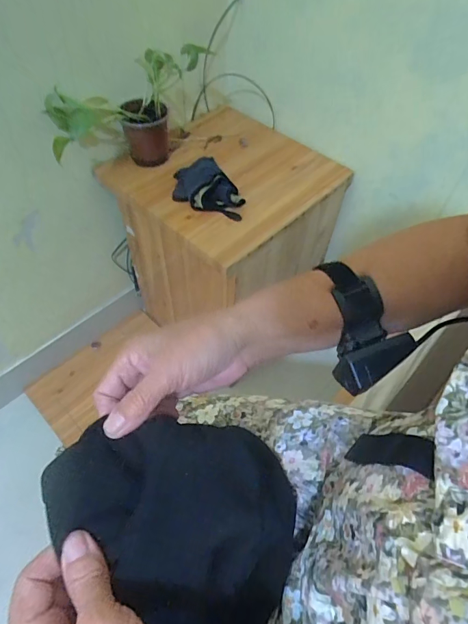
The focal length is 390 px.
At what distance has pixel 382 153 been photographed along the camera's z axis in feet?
2.502

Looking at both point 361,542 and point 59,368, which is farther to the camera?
point 59,368

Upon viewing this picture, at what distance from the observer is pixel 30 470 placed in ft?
3.118

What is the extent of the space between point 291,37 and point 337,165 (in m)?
0.262

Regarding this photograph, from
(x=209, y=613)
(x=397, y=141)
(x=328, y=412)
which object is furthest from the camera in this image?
(x=397, y=141)

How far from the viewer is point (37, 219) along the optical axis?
807 millimetres

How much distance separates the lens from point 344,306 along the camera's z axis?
1.040 ft

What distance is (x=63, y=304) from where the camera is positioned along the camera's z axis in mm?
1008

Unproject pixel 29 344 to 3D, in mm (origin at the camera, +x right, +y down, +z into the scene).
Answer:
(-517, 82, 989)

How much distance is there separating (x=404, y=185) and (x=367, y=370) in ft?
1.942

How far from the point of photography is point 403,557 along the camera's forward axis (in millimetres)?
234

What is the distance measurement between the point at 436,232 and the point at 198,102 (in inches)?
31.98

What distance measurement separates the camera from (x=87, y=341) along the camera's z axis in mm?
1138

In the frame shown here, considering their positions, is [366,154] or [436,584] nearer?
[436,584]

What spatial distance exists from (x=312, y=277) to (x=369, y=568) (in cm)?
21.0

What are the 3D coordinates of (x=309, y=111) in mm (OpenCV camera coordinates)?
(177, -468, 914)

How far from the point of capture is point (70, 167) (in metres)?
0.784

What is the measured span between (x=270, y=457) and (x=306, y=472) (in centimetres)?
4.2

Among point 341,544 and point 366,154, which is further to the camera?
point 366,154

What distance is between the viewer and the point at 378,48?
0.697 metres

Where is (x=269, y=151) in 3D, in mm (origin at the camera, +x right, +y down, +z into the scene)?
(79, -359, 873)

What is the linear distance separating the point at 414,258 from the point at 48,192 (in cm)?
70.7

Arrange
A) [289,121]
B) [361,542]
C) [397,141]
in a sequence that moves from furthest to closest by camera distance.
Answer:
[289,121] > [397,141] > [361,542]
